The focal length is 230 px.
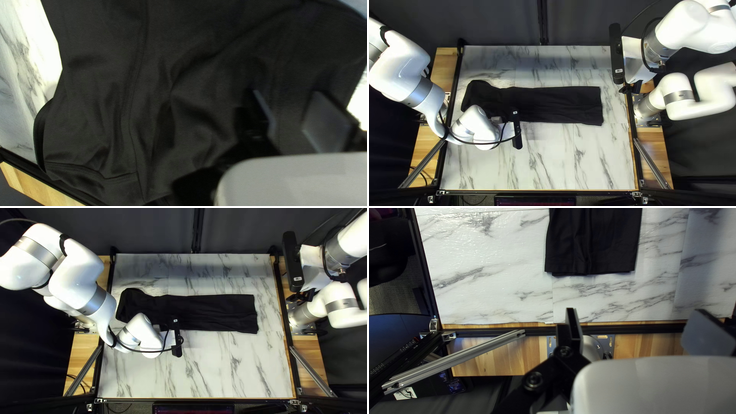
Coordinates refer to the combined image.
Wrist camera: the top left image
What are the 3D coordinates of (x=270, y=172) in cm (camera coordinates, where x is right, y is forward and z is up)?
(2.7, 7.1, -2.2)

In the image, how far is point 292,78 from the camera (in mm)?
149

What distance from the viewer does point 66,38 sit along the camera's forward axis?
209 mm

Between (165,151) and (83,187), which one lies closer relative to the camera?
(165,151)

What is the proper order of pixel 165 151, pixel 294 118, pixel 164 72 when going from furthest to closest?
pixel 165 151 → pixel 164 72 → pixel 294 118

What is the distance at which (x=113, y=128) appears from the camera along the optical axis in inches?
8.96

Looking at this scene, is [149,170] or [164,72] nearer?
[164,72]

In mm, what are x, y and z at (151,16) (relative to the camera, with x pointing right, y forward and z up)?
(-22, 166, 61)

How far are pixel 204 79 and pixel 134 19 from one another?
0.070 meters

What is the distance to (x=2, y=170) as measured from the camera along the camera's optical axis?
0.509m

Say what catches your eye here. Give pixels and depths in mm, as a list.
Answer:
- t-shirt (100, 83): 217 mm

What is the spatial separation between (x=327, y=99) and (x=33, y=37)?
0.277 meters

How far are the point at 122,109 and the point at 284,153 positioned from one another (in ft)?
0.472

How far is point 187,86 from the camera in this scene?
17.6 cm

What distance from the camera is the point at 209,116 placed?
18.0 cm

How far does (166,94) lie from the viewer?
194 millimetres

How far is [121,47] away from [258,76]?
0.112m

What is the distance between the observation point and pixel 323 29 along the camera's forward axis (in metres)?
0.132
